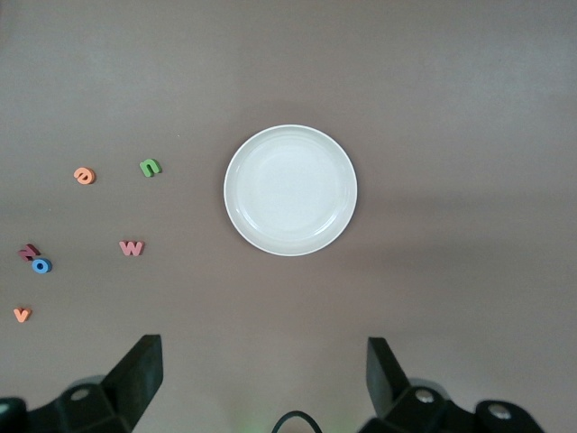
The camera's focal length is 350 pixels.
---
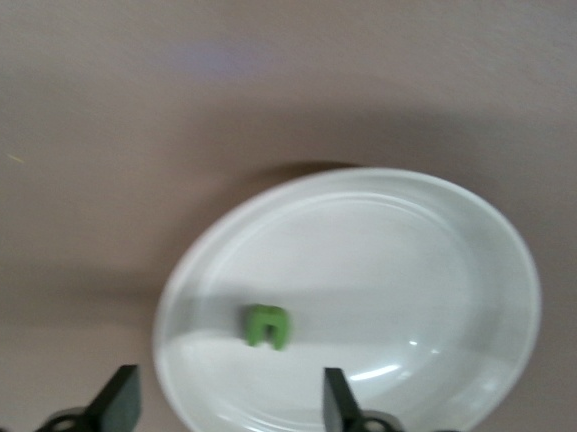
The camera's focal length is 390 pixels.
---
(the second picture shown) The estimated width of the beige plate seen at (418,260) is 192 mm.
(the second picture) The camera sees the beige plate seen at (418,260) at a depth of 201 mm.
